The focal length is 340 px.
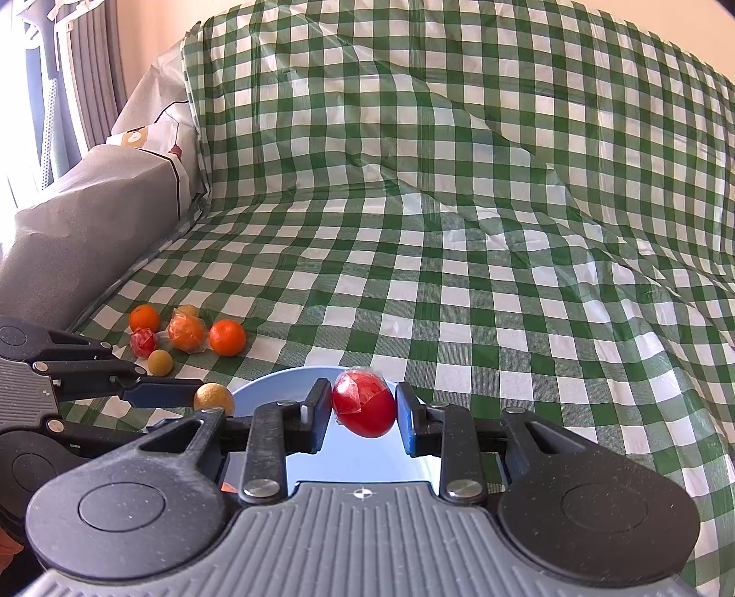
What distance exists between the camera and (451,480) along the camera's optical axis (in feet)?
0.20

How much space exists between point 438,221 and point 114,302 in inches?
18.23

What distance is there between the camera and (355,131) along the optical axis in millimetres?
510

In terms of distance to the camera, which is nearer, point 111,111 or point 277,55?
point 277,55

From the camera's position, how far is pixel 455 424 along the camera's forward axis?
0.08 meters

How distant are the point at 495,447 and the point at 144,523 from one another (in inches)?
3.32

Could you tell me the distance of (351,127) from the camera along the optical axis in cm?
51.0

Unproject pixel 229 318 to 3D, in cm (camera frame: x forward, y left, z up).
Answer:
(36.4, 15.0, -1.2)

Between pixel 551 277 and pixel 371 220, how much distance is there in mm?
270

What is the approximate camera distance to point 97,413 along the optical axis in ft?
0.83

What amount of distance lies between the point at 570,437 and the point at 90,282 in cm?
49.7

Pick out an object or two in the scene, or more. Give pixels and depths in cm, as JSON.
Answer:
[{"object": "red plastic-wrapped fruit", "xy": [363, 404], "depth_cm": 12.6}, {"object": "grey armrest", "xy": [82, 220], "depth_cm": 32.1}]

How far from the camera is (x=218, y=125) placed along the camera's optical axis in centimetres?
54.4

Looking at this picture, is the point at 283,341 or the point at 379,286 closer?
the point at 283,341

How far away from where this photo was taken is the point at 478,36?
40.5 cm

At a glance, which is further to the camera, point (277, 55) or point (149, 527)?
point (277, 55)

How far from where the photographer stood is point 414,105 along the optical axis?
0.48 metres

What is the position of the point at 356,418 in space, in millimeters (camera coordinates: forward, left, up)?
(125, 3, -41)
